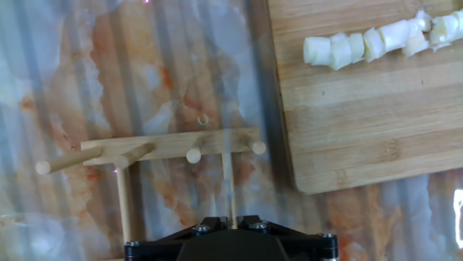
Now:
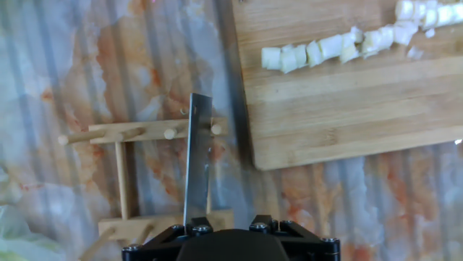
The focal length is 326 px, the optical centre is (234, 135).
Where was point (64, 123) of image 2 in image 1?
[50, 139]
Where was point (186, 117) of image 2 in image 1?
[205, 129]
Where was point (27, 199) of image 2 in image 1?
[4, 237]
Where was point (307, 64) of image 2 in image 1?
[363, 59]
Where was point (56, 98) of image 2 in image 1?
[39, 107]
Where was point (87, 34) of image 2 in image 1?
[78, 24]
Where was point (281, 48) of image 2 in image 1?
[329, 38]
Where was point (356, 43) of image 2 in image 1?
[424, 32]
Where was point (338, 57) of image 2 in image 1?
[401, 50]
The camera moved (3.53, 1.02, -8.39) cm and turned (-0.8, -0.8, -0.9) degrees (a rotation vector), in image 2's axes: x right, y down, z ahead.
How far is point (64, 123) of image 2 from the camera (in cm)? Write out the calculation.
Same point in image 1: (50, 139)
Lens distortion: small
With the camera's turn undone = (50, 139) rotated by (0.8, 0.8, 0.9) degrees = (56, 132)
Disparity in y = 132 - 123 = 9 px, too small to triangulate
Estimated depth ≈ 38.8 cm
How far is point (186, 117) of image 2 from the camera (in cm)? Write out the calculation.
Same point in image 1: (205, 129)
Lens distortion: small
With the camera's turn undone = (205, 129) rotated by (0.8, 0.8, 0.9) degrees = (210, 124)
Disparity in x = 210 - 186 = 24 px
Pixels from centre = 210 - 234 = -24 px
Depth = (focal length × move right - pixels from centre × move ahead) / disparity = (326 × 3.53 - (-24) × (-8.39)) / 24 = (1150.78 - 201.36) / 24 = 949.42 / 24 = 39.6 cm
